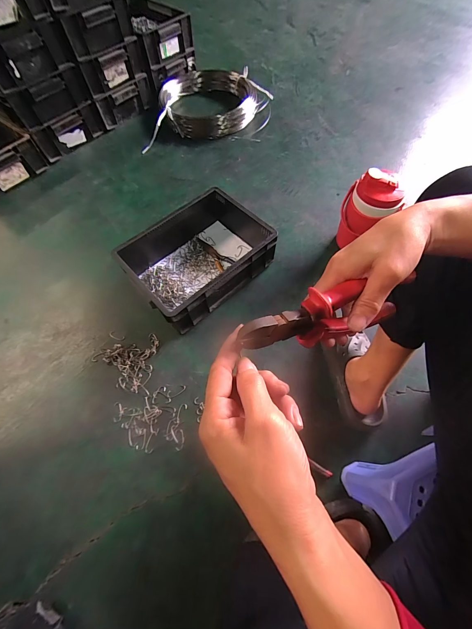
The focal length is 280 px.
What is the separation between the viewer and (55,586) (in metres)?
0.505

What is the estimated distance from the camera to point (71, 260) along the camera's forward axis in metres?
0.827

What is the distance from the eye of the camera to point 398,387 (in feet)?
1.989

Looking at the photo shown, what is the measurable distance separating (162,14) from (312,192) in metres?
1.006

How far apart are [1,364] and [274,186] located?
2.917 ft

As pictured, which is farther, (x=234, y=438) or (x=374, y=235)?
(x=374, y=235)

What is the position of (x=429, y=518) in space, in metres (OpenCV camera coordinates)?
(0.222, 0.231, 0.320)

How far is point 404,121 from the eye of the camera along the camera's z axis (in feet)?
3.513

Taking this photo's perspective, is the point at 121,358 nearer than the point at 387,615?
No

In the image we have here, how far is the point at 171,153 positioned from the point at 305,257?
66.3cm

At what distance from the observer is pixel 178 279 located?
2.507 ft

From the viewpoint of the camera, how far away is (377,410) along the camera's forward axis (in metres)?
0.533

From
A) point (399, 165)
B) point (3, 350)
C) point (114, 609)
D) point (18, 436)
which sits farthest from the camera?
point (399, 165)

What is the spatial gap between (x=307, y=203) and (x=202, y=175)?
376 mm

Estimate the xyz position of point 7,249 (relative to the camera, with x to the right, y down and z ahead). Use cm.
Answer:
(-68.2, -19.8, 86.1)

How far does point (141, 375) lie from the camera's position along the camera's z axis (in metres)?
0.655

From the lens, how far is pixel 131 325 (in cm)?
71.9

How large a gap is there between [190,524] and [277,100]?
139.6 centimetres

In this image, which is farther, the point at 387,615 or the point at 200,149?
the point at 200,149

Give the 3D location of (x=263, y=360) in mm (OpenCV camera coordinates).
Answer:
(67, 108, 672)

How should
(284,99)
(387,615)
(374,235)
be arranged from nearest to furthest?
(387,615) < (374,235) < (284,99)

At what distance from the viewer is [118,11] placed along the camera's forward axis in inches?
34.65

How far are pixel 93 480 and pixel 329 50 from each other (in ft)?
6.316
